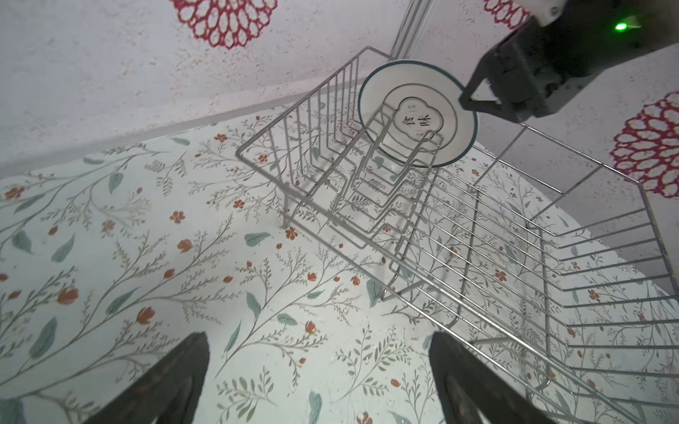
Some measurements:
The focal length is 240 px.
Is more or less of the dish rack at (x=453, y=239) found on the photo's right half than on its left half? More
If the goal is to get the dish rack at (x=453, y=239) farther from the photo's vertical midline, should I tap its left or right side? Left
